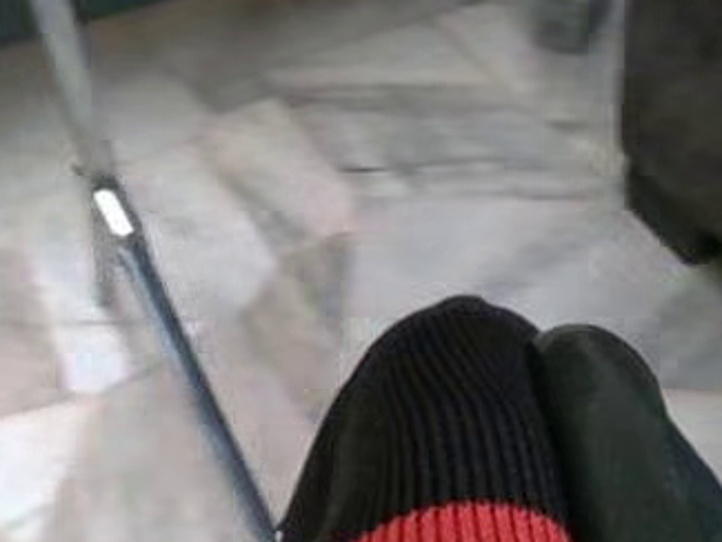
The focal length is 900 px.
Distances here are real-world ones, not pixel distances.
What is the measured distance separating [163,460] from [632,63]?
64.3 centimetres

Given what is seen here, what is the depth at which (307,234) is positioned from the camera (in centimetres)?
109.1

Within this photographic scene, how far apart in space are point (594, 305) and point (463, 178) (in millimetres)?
255

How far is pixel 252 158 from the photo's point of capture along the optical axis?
1.190m

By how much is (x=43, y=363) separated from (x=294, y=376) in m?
0.274

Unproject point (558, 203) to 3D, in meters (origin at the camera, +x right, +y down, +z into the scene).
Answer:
(0.245, -0.084, 1.114)

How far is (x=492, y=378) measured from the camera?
7.3 cm

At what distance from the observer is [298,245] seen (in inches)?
42.37

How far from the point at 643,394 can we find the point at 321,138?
1.154 metres

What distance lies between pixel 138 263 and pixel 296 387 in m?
0.295

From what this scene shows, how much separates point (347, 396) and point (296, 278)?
0.960 m

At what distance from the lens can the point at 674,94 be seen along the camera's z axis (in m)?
0.922

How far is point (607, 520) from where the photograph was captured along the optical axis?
0.064 metres

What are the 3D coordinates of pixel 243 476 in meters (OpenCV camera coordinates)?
(-0.097, 0.169, 0.731)

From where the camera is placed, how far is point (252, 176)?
3.824ft

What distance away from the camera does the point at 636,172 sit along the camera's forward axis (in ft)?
3.440

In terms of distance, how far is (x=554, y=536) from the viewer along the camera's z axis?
0.201 feet

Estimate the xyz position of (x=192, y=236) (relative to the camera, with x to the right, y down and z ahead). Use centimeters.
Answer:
(-20.5, -4.1, 109.5)
